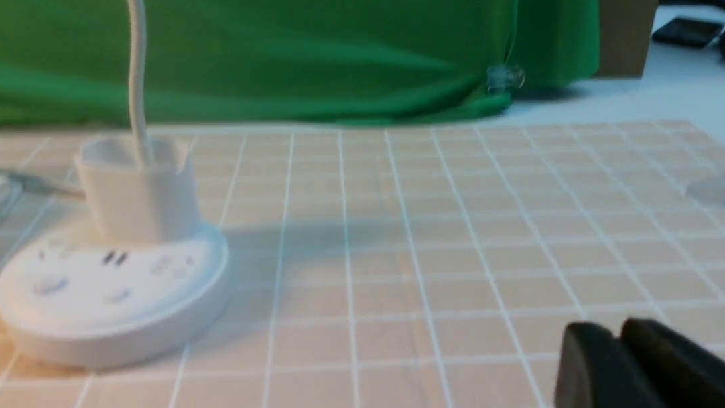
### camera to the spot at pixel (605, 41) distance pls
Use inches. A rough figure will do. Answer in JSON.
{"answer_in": 29}

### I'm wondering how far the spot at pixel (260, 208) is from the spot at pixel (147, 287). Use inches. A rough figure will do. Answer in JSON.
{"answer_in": 6}

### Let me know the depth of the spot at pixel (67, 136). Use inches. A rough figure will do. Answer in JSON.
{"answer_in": 25}

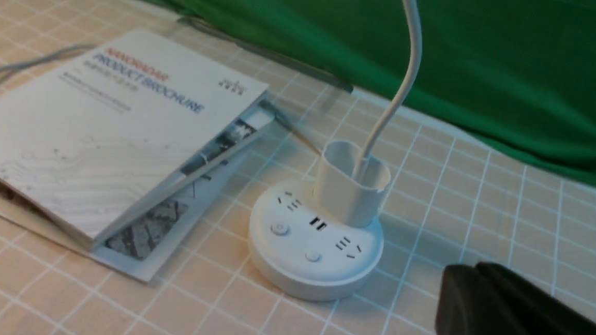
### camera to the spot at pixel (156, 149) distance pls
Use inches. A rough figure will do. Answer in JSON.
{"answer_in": 19}

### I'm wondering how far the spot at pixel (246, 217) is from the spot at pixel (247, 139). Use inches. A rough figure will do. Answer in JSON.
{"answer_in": 4}

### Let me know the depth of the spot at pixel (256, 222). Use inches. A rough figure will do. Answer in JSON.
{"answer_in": 18}

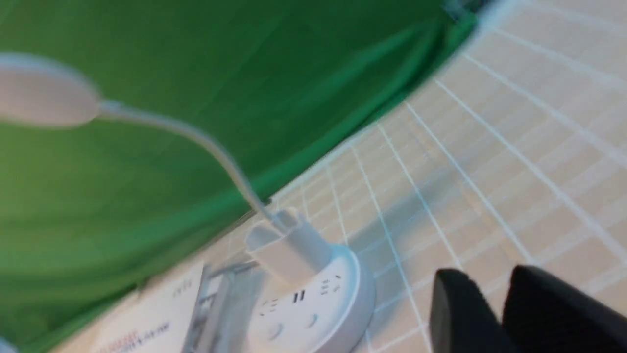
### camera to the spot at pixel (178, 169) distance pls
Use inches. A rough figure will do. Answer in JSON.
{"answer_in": 28}

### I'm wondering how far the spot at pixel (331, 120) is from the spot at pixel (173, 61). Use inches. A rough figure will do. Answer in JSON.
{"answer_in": 9}

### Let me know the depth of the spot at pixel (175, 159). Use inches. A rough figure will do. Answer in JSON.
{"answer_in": 27}

